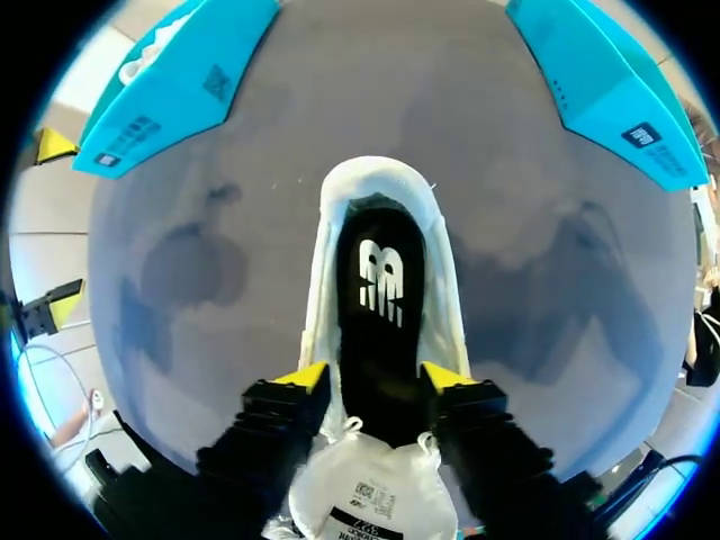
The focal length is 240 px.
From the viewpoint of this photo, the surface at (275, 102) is 19.4 cm away.
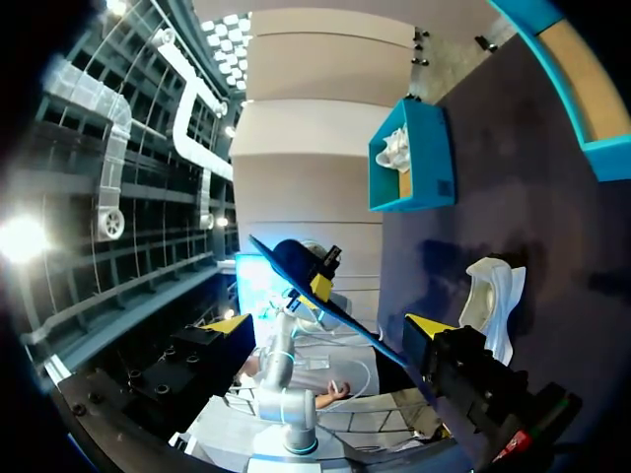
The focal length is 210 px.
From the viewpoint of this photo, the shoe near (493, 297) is 25.6 cm away.
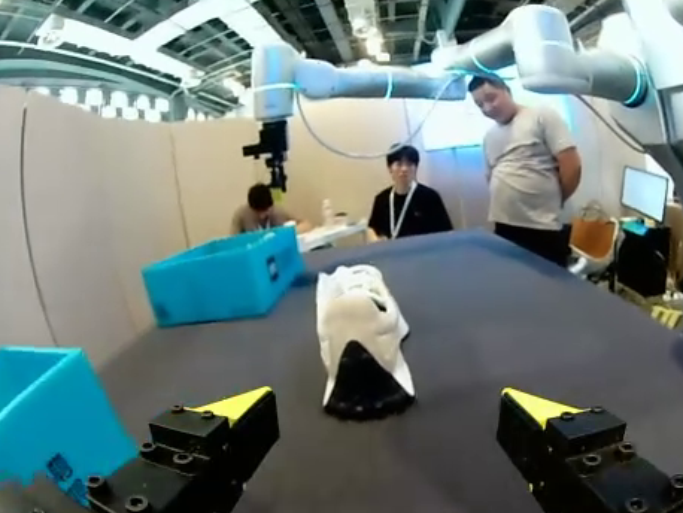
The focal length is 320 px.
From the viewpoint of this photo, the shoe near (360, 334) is 26.9 cm away.
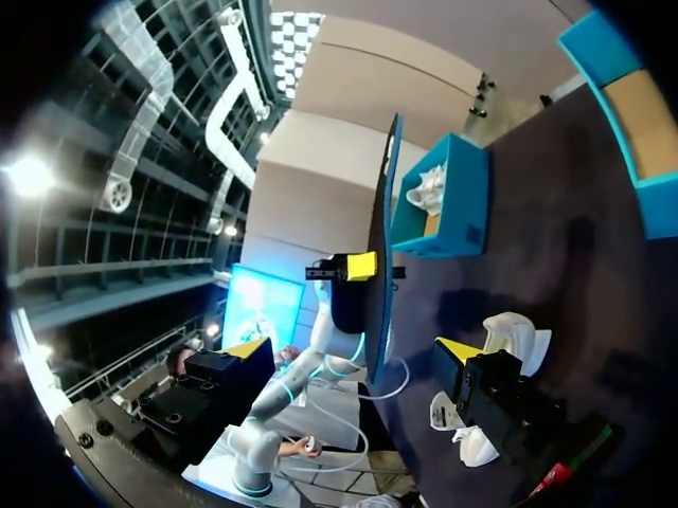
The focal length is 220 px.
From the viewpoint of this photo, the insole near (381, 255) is 18.6 cm away.
